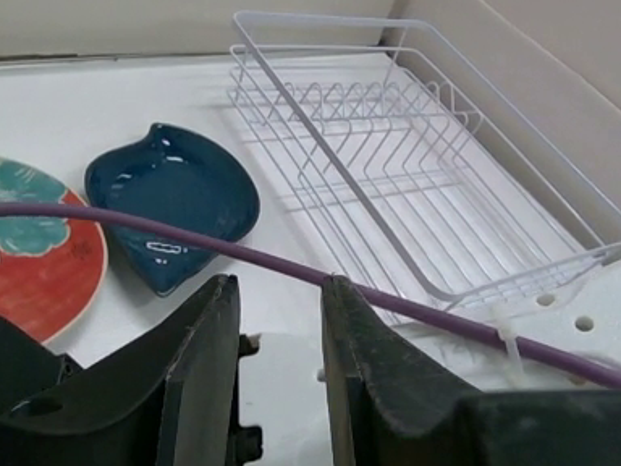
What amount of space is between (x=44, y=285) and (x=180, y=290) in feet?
0.367

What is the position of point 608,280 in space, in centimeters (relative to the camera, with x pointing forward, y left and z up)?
(25.4, -11.9, -1.9)

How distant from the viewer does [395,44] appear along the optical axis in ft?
3.440

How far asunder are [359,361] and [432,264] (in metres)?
0.616

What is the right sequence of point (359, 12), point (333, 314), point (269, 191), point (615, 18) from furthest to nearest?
point (359, 12), point (615, 18), point (269, 191), point (333, 314)

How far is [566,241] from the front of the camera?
0.819m

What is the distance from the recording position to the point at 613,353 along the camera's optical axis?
23.5 centimetres

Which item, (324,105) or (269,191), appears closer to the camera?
(269,191)

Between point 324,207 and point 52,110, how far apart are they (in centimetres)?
30.1

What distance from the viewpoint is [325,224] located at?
67.5 centimetres

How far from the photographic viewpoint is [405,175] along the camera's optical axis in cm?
79.2

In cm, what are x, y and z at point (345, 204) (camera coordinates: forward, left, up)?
(71.0, -3.9, 3.2)

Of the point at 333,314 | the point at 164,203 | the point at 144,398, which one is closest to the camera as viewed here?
the point at 144,398

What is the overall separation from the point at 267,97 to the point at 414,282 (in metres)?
0.283

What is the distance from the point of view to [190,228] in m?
0.573

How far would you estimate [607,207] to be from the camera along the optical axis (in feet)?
2.738

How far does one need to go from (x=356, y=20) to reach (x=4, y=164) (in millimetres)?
572

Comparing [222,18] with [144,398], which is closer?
[144,398]

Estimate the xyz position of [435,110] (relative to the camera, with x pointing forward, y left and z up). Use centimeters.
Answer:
(93.5, -18.5, 18.1)

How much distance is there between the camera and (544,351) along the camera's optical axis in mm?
238

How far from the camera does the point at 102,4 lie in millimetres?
712

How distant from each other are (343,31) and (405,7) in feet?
0.387

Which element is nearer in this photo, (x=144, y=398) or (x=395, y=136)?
(x=144, y=398)
